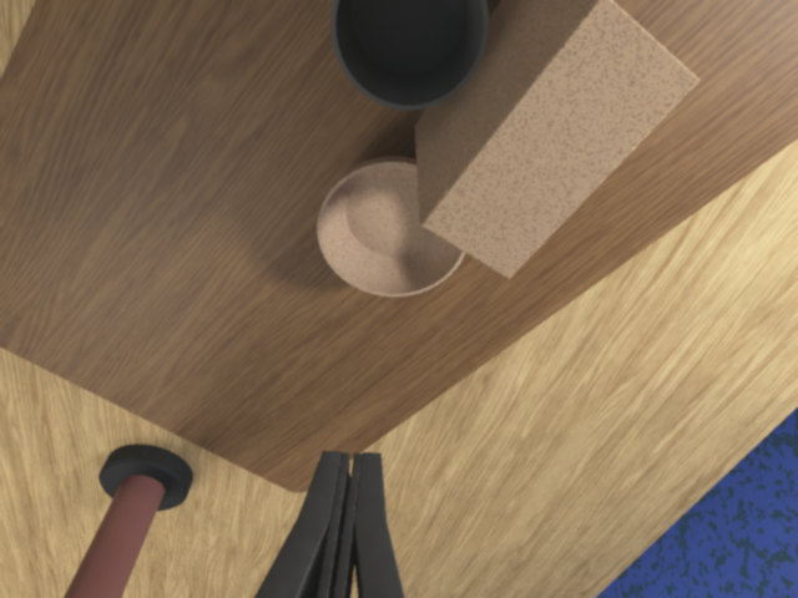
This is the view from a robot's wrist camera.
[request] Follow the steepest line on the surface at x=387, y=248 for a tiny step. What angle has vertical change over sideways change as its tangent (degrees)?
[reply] 1
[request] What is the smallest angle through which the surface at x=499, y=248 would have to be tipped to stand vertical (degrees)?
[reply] 90
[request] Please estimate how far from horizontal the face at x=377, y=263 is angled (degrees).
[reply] 45
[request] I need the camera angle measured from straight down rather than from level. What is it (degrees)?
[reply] 36
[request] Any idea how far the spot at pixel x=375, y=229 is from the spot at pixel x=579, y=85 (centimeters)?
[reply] 20
